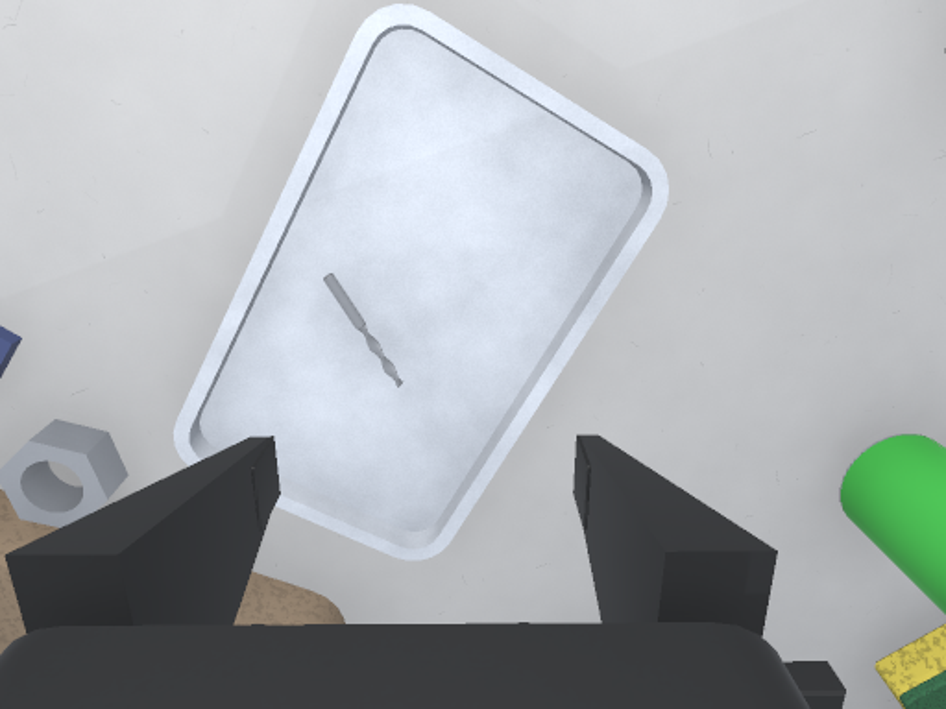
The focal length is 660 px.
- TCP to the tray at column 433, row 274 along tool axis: 4.9 inches
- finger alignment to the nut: 6.7 inches to the left, 3.0 inches down
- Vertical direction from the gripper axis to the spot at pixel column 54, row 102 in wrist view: up
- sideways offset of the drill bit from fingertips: 1.3 inches to the left
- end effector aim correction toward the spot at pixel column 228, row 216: 3.3 inches to the left, 1.6 inches up
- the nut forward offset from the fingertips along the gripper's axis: 4.4 inches
